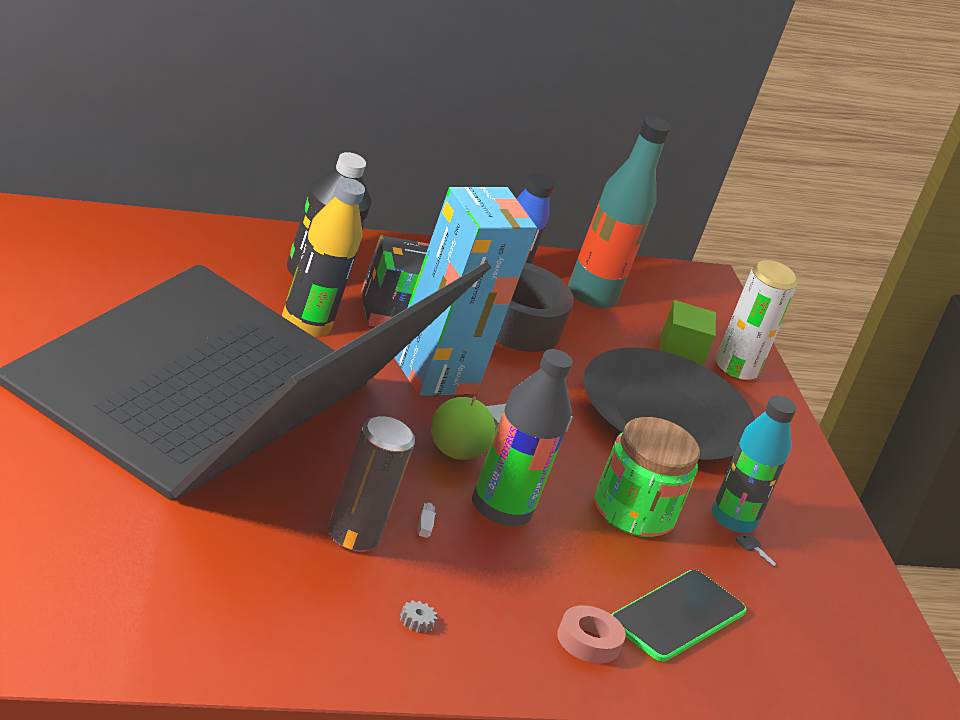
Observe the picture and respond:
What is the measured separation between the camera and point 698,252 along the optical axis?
18.925 ft

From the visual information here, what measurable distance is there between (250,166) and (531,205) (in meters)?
0.336

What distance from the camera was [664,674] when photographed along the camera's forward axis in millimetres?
3366

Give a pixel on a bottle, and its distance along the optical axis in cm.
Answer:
(326, 261), 361.0 cm

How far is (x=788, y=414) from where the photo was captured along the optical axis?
11.597ft

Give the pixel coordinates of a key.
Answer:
[753, 546]

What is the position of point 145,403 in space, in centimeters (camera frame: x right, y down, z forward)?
(-33.5, 4.4, 345.4)

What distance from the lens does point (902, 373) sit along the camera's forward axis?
5151 mm

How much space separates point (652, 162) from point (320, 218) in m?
0.412

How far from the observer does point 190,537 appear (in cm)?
331.9

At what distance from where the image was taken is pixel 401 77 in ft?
12.781

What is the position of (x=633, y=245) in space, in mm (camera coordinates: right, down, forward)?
(171, -128, 3845)

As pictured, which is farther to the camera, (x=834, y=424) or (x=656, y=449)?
(x=834, y=424)

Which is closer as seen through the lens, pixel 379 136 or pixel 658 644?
pixel 658 644

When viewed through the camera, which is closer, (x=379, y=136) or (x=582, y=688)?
(x=582, y=688)

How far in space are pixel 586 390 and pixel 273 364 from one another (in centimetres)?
35.2

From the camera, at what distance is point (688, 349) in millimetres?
3826

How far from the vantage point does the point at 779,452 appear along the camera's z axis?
3551 millimetres

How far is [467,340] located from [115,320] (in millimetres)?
368
